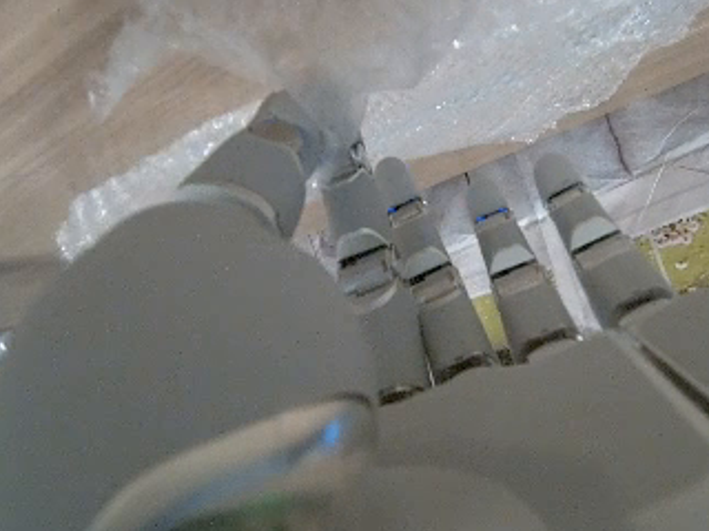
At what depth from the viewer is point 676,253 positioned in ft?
1.629

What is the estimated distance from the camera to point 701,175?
49.1 centimetres

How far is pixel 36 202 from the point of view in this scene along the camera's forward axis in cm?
29.6

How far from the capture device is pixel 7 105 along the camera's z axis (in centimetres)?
20.7

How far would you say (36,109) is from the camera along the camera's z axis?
214mm

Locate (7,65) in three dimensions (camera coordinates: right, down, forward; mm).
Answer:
(-119, -64, 185)

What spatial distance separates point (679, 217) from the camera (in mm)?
499

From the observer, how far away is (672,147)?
0.510 metres

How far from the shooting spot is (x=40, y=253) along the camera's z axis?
0.376m

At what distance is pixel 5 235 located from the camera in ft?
1.074
